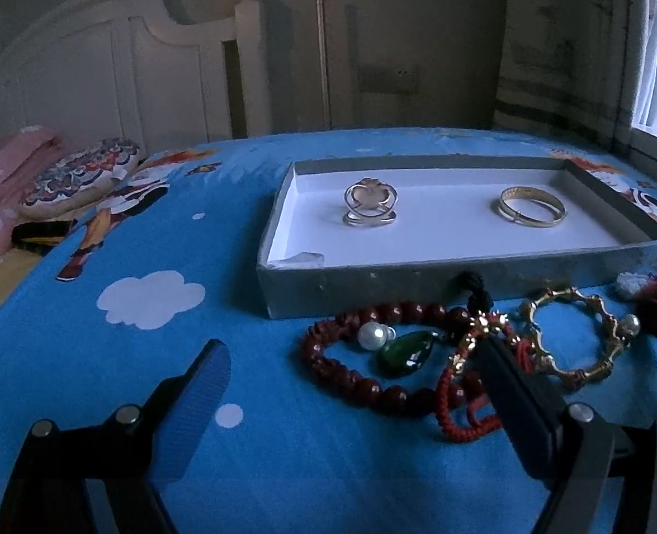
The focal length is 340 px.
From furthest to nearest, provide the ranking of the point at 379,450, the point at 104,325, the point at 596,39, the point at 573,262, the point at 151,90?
the point at 151,90 > the point at 596,39 > the point at 104,325 > the point at 573,262 > the point at 379,450

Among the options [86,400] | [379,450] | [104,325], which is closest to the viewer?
[379,450]

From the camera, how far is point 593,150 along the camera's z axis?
1.489 ft

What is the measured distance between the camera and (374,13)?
77.5 cm

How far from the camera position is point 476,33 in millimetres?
770

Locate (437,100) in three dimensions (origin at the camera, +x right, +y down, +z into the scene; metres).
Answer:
(0.317, -0.494, 0.901)

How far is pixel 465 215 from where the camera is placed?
26.1 centimetres

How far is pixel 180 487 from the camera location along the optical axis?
0.106 m

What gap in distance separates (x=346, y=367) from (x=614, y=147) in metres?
0.640

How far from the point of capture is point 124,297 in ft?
0.694

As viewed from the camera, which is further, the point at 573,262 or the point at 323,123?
the point at 323,123

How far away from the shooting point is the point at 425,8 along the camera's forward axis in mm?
751

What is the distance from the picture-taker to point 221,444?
12.4 cm

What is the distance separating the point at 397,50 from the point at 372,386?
980 mm

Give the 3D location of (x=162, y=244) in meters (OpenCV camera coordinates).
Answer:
(-0.140, -0.017, 0.267)

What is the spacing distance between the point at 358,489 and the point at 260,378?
6.8 cm

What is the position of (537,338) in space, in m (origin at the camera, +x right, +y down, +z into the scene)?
(0.103, 0.037, 0.146)

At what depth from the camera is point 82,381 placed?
0.149 meters

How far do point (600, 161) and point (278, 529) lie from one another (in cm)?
59.9

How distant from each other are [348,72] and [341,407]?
964 millimetres

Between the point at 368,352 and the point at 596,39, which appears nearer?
the point at 368,352

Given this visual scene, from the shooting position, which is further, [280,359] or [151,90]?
[151,90]

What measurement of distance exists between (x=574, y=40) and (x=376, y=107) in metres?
0.593
